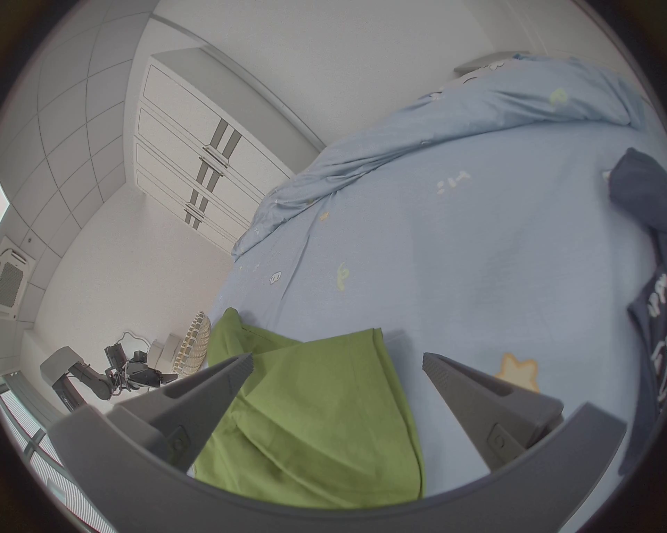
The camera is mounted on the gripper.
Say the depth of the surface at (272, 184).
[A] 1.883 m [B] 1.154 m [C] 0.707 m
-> [B] 1.154 m
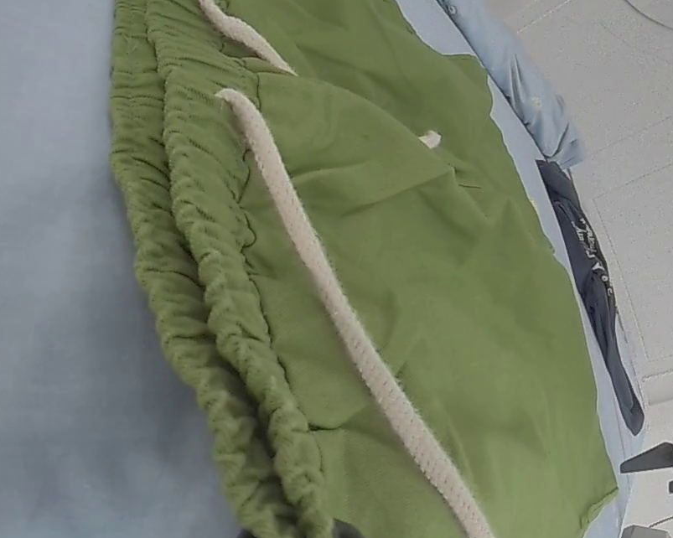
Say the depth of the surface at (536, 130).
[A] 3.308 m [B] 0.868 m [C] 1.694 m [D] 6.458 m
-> [B] 0.868 m
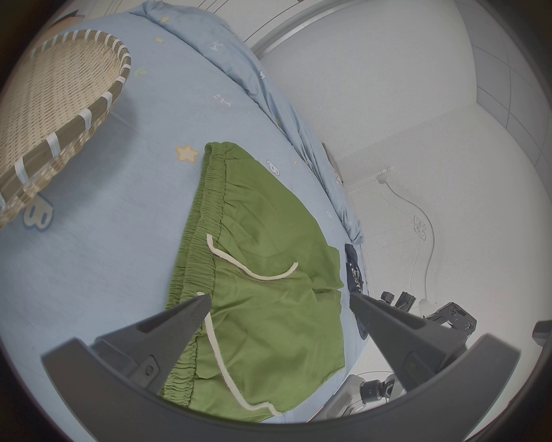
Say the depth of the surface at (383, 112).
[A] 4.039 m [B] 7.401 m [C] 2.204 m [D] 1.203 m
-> [D] 1.203 m
